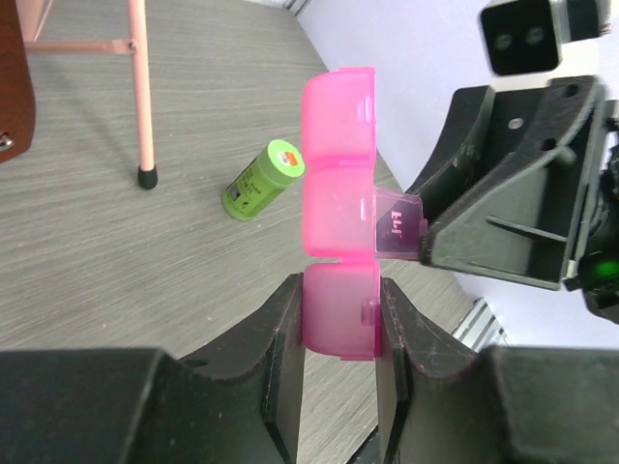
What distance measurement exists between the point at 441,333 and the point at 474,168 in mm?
143

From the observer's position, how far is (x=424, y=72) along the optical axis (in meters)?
0.765

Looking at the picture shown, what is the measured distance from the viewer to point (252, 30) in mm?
749

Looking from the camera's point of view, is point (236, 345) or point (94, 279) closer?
point (236, 345)

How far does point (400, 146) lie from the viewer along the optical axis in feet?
2.723

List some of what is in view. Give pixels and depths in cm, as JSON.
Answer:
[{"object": "pink stand leg", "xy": [138, 87], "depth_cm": 39.0}, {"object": "green bottle", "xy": [265, 178], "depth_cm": 47.0}, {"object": "pink box", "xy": [339, 207], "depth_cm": 12.0}]

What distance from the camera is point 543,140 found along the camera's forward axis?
0.576ft

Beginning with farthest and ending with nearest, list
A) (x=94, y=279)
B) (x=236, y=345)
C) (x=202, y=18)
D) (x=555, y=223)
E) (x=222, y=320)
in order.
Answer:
(x=202, y=18) → (x=222, y=320) → (x=94, y=279) → (x=555, y=223) → (x=236, y=345)

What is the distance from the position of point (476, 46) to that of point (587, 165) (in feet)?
2.009

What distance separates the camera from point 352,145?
0.390 ft

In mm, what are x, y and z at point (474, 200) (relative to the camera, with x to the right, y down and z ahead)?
(66, -13, 162)

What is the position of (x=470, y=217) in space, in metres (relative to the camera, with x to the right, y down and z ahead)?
(0.064, -0.006, 0.160)

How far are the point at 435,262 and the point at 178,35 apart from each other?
60.2 centimetres

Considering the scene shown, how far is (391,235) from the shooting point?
17.5cm

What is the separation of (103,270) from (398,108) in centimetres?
61.6

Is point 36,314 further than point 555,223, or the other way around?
point 36,314

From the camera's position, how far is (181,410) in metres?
0.044

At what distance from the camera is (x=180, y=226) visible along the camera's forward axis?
0.476 m
